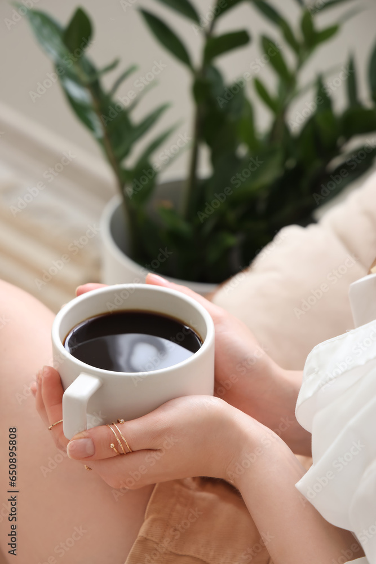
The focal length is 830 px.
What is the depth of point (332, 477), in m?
0.446
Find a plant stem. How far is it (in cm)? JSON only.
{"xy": [196, 144], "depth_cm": 86.7}
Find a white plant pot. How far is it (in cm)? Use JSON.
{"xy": [120, 250], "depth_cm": 96.7}
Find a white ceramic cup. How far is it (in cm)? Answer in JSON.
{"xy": [128, 387], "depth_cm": 43.6}
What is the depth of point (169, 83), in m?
1.168
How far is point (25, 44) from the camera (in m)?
1.249
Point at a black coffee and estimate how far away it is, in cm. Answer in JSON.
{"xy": [132, 341], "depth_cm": 48.3}
